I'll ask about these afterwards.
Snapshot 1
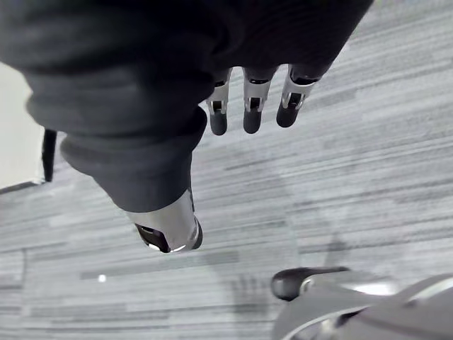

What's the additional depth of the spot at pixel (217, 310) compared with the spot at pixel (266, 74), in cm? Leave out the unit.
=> 41.7
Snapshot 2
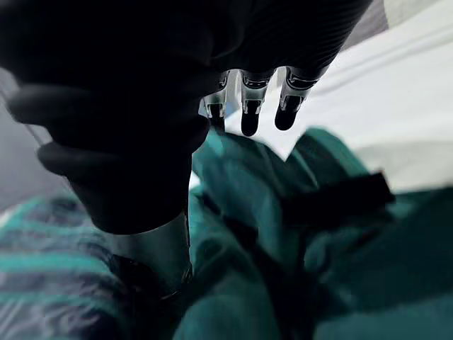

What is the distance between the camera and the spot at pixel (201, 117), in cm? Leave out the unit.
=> 6.5
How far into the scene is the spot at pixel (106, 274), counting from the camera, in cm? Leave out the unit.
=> 8.6
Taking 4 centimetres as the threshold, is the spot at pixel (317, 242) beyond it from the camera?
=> Yes.
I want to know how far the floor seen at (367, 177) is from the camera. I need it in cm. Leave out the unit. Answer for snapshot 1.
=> 50.5
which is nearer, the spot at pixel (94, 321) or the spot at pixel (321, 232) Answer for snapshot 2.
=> spot at pixel (94, 321)
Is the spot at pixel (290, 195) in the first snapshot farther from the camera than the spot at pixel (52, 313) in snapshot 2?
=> Yes.
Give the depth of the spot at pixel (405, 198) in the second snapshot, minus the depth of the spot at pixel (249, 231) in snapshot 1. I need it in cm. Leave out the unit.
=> -44.3
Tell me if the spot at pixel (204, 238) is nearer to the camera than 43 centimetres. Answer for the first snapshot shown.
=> No.
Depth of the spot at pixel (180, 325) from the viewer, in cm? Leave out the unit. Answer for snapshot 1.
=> 54.1
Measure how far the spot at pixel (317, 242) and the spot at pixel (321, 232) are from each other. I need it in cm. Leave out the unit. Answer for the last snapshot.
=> 0.6
